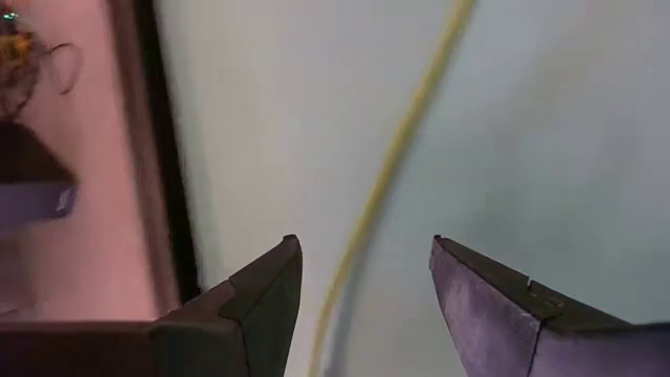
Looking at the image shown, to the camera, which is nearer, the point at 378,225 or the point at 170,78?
the point at 378,225

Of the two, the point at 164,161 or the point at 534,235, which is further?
the point at 164,161

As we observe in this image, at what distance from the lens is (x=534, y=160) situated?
103 millimetres

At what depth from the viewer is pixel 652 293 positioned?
93 millimetres

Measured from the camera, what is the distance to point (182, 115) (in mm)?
164

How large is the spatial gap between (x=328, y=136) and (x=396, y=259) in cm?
5.3

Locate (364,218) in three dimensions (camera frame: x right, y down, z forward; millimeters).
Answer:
(10, 10, 129)

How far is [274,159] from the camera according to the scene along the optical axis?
144mm

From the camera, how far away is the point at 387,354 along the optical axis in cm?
13.0

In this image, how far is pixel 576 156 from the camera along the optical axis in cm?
9.8

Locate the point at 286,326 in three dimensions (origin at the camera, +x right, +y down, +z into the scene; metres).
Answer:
(-0.013, 0.034, 0.085)

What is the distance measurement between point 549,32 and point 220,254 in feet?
0.509

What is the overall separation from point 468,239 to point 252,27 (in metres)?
0.120

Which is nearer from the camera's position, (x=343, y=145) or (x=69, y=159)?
(x=343, y=145)

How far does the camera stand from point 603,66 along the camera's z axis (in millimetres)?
93

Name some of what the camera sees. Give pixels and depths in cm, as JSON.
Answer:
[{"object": "stem", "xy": [389, 172], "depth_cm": 12.3}]

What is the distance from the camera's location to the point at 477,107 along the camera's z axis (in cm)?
10.8

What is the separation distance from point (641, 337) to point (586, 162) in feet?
0.235
